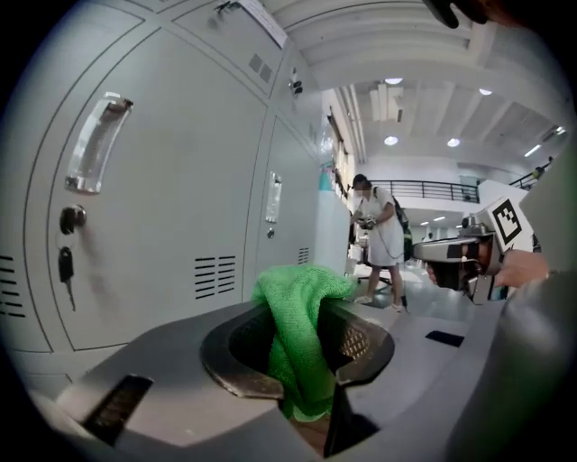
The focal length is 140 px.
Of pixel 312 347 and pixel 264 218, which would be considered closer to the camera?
pixel 312 347

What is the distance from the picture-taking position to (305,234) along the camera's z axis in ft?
1.460

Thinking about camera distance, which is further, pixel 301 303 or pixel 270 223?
pixel 270 223

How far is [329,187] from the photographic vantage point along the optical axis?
0.639 m

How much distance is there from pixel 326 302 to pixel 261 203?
0.224 meters

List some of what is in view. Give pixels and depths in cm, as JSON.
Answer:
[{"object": "green cloth", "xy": [302, 307], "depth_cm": 7.8}]

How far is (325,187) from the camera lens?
63.4 centimetres

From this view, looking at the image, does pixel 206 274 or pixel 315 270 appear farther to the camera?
pixel 206 274

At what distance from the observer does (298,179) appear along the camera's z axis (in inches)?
15.21

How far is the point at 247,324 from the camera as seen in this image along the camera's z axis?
0.197 feet

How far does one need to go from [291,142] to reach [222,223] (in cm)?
29.4

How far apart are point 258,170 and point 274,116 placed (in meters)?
0.157

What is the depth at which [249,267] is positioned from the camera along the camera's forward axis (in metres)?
0.247

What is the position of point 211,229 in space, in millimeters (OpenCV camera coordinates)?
(-113, -2, 180)

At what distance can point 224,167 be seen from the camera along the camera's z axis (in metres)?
0.187

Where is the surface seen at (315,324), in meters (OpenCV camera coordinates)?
(0.017, 0.063, 0.081)

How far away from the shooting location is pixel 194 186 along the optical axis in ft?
0.499

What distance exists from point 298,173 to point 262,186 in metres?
0.165
